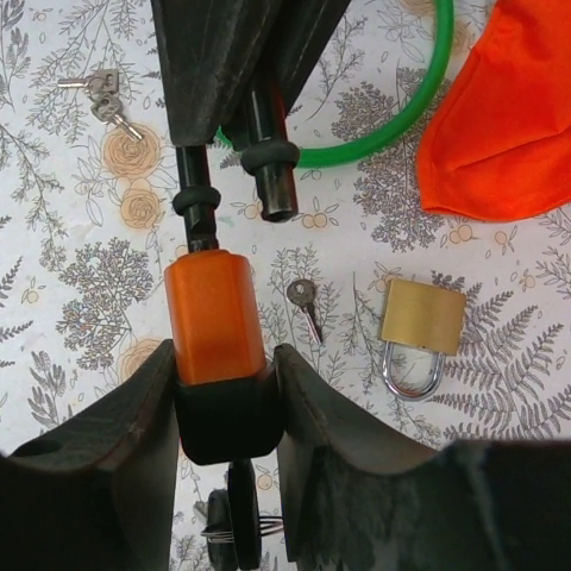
The length of the brass padlock is about 0.07 m.
To grasp the brass padlock, the gripper must open about 0.05 m.
The camera sees the key near 106,107 at a depth of 0.35 m.
